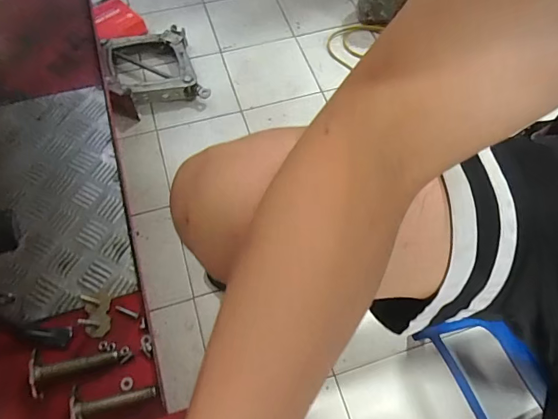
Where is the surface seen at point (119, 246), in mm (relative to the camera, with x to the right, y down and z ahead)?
(-232, 54, 580)

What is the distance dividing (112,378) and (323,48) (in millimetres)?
873

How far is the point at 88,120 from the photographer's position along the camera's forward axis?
26.48 inches

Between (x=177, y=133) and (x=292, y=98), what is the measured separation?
278 mm

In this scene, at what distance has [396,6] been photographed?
101.1 centimetres

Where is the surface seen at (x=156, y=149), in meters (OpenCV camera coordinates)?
(-0.264, -0.129, 0.865)

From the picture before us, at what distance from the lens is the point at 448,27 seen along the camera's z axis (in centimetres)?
15.6

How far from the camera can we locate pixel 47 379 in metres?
0.474

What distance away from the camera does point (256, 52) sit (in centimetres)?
100.3

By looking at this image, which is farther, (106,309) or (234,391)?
(106,309)

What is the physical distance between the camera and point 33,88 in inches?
29.40

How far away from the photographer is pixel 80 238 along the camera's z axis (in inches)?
22.76

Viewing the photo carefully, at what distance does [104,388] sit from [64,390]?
4.5 cm

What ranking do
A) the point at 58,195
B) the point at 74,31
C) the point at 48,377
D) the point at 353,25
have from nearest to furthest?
the point at 48,377 < the point at 58,195 < the point at 74,31 < the point at 353,25

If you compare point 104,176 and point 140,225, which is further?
point 140,225

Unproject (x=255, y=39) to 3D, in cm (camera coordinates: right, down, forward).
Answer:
(-6.1, -43.4, 101.8)

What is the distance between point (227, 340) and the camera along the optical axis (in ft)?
0.630

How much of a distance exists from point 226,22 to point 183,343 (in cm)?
79.0

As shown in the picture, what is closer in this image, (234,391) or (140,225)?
(234,391)

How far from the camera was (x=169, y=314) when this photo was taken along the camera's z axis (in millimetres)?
708

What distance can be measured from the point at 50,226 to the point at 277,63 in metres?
0.647

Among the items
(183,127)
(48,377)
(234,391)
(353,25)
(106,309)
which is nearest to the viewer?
(234,391)

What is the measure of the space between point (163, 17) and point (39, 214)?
2.219ft
